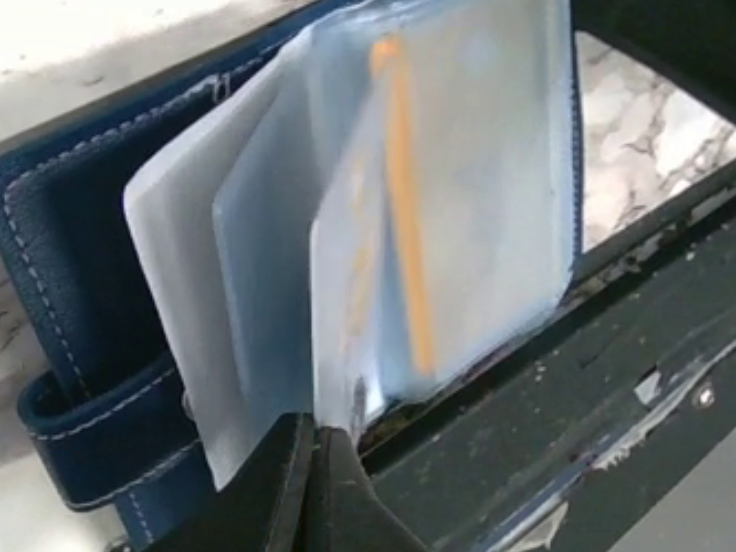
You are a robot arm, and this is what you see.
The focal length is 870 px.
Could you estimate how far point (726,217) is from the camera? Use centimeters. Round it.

34

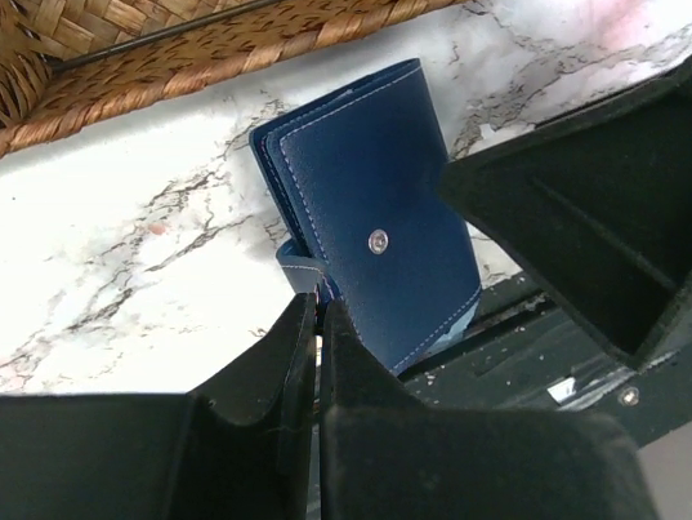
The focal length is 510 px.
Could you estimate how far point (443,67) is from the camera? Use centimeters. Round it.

20

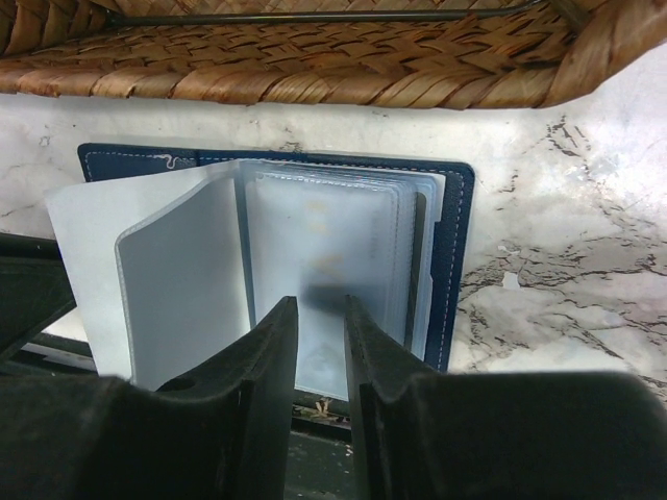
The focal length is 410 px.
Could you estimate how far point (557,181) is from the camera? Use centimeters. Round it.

13

